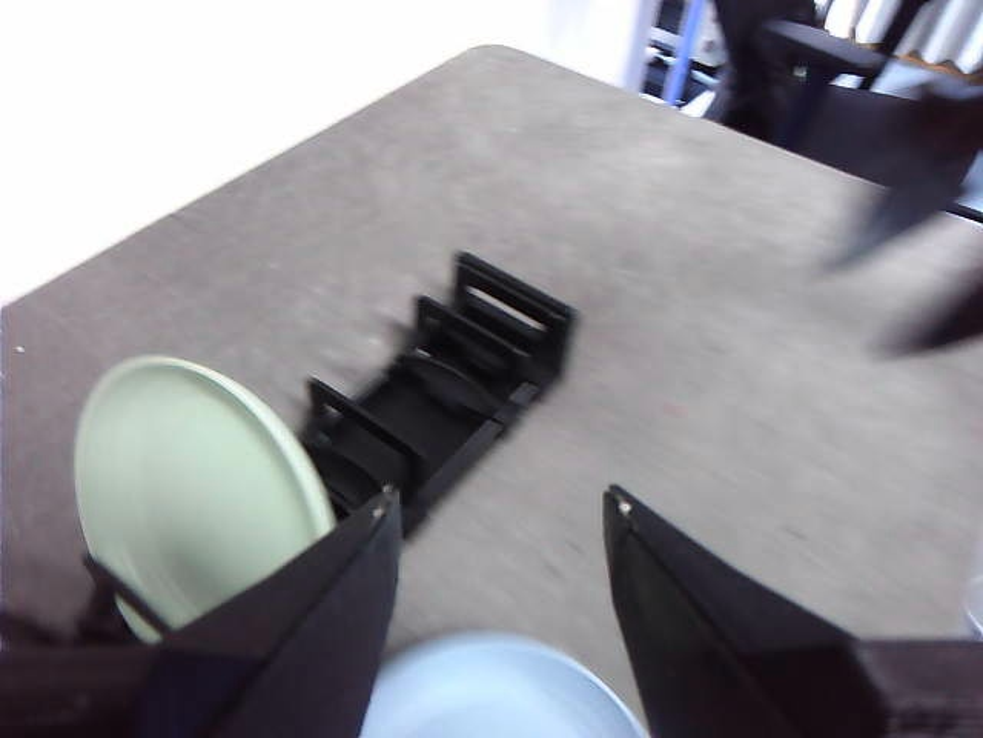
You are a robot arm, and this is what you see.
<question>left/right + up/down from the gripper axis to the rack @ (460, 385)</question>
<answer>35 mm left, 135 mm down</answer>
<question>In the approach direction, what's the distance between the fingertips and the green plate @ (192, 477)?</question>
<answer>241 mm</answer>
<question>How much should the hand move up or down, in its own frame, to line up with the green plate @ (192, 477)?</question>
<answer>127 mm down</answer>
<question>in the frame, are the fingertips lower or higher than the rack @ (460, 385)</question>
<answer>lower</answer>
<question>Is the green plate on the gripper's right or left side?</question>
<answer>left</answer>
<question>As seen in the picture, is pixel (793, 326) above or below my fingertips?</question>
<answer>above</answer>
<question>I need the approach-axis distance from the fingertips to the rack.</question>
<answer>403 mm</answer>
